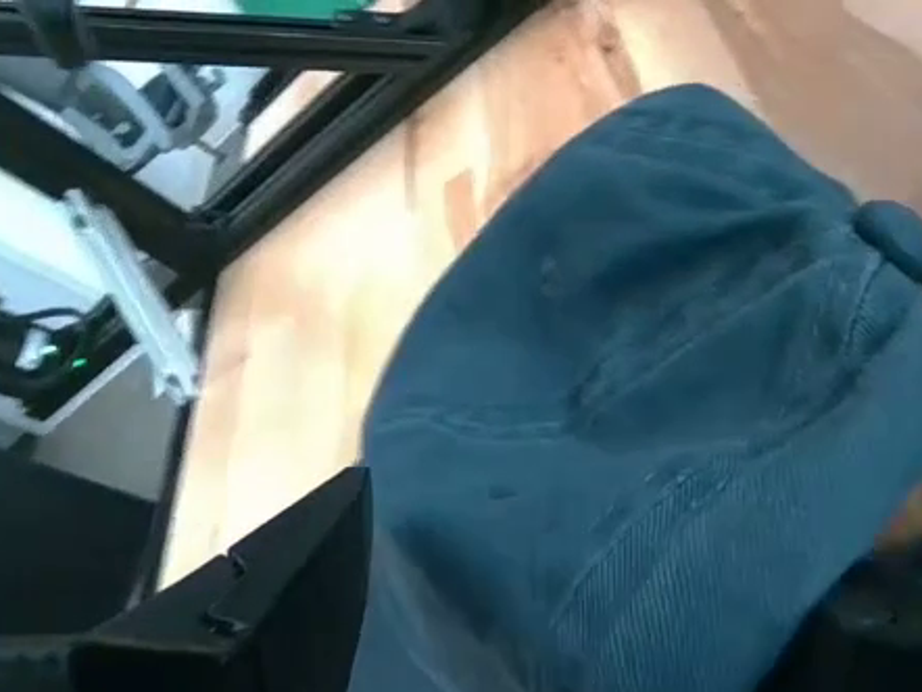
Move the end effector until it points at the top button — how far in each direction, sideways and vertical in cm? Reply in plain English.
The move is 5.2 centimeters to the right and 4.2 centimeters up.
Distance of the top button from the lens in cm? Reply in plain English.
Estimated at 9.6 centimeters.
Where does the dark blue hat sit, left or right, with respect to the gripper? Reply in plain English.
That's right.
